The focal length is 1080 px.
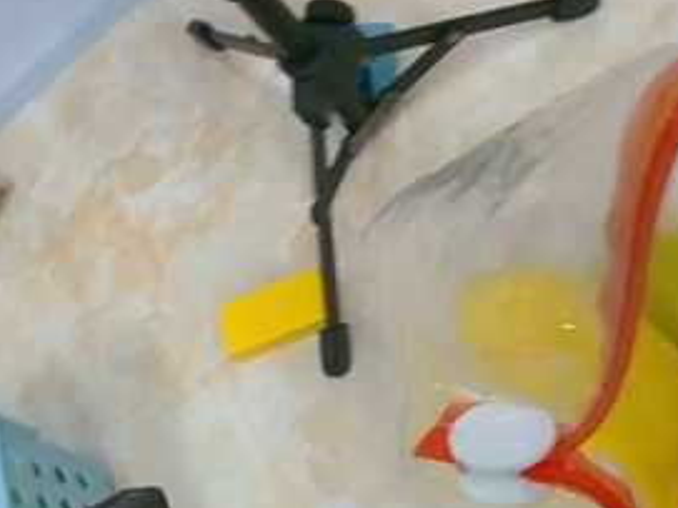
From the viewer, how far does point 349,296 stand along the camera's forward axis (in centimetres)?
47.6

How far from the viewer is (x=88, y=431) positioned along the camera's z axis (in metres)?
0.509

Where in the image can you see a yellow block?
[271,314]

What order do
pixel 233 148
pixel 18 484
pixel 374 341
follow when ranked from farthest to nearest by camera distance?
pixel 233 148, pixel 374 341, pixel 18 484

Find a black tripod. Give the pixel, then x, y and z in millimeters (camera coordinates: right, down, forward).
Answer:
(326, 46), at (-3, -80, 439)

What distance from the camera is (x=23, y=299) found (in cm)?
55.2

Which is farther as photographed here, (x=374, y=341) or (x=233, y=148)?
(x=233, y=148)

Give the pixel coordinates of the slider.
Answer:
(499, 446)

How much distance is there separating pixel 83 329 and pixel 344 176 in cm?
15.3

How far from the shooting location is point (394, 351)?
0.455 metres

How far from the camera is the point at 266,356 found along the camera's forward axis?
0.483m

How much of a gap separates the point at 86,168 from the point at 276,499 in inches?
8.06

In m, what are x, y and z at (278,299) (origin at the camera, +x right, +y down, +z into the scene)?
(-0.025, 0.020, 0.477)

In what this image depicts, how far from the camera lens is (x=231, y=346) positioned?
1.575 feet

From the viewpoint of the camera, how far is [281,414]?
1.545 ft

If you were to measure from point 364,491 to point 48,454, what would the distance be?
0.130 m

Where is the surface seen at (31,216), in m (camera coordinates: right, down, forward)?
(-0.151, -0.017, 0.569)

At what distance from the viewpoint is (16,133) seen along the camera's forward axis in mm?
593

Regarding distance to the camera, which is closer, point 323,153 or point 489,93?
point 323,153

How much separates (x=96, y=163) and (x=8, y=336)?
95 mm
